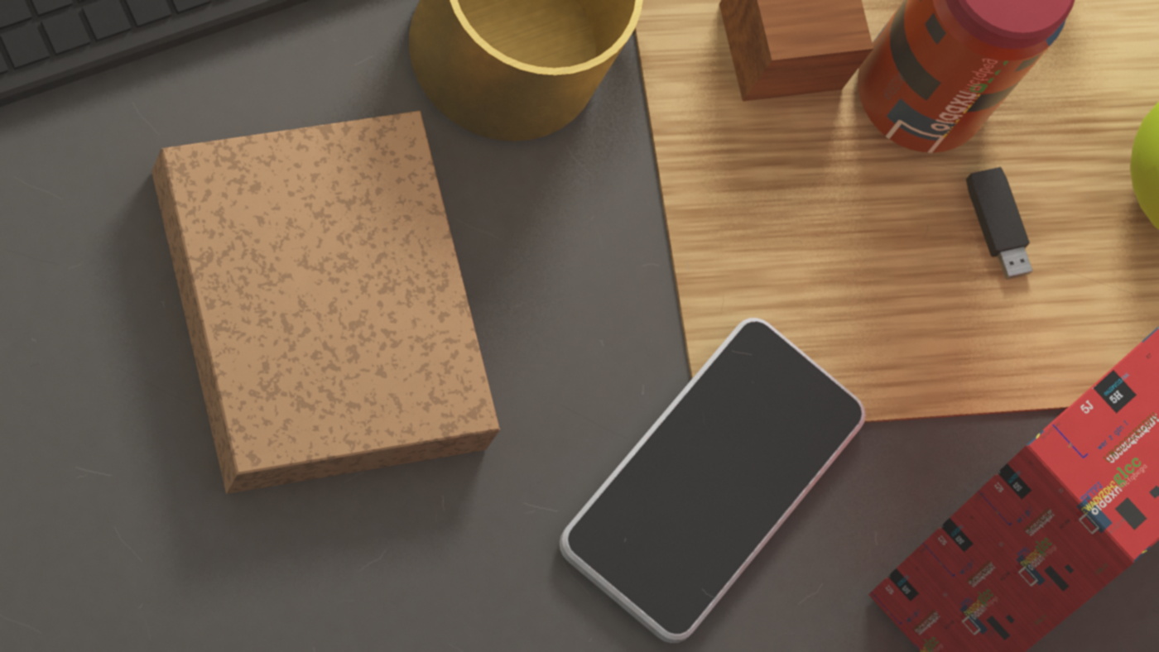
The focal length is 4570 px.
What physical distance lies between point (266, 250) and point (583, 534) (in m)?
0.180

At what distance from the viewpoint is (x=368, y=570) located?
1.915 metres

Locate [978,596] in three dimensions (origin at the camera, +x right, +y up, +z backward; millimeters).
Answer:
(165, -111, -1883)

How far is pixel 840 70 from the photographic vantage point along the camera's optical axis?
201.6 centimetres

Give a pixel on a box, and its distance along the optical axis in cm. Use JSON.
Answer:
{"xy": [324, 301], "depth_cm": 192.0}

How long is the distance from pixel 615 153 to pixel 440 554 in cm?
20.5

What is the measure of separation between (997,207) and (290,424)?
0.346m

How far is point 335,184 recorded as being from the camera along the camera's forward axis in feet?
6.361

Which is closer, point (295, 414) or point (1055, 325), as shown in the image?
point (295, 414)

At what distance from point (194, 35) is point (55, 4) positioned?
0.062 metres

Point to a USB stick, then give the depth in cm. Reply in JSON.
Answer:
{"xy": [1000, 221], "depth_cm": 202.8}

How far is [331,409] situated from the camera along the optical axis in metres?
1.904

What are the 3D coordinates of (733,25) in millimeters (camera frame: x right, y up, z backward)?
(68, 133, -2025)

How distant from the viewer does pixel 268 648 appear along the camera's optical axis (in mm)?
1893

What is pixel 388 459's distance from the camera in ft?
6.303

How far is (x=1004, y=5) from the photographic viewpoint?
1923mm

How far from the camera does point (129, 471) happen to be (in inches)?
74.97
